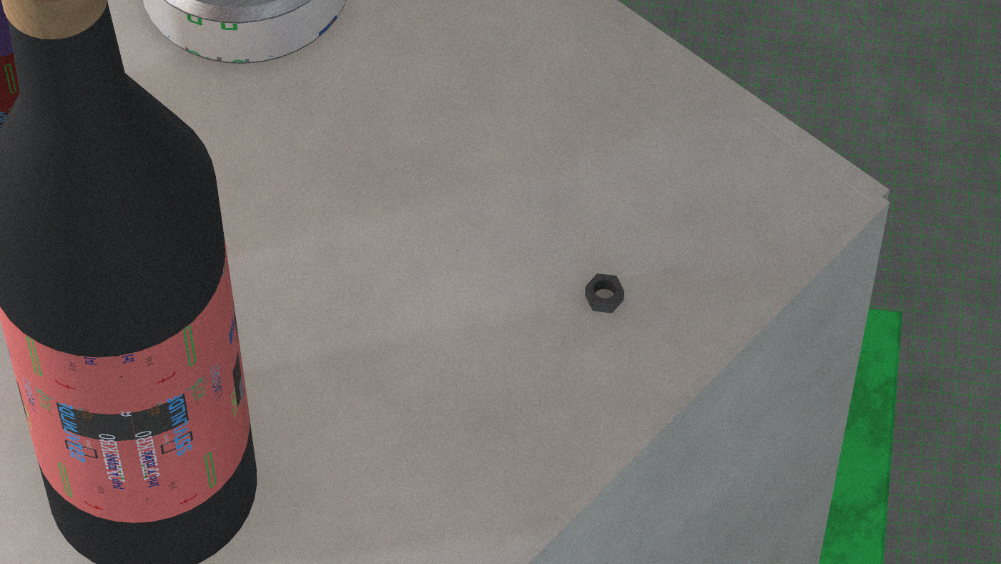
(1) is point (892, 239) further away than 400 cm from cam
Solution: No
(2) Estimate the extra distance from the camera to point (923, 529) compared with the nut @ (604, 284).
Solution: 141.9 cm
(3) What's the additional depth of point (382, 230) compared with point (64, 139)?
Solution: 26.8 cm
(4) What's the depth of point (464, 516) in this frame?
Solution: 107.8 cm
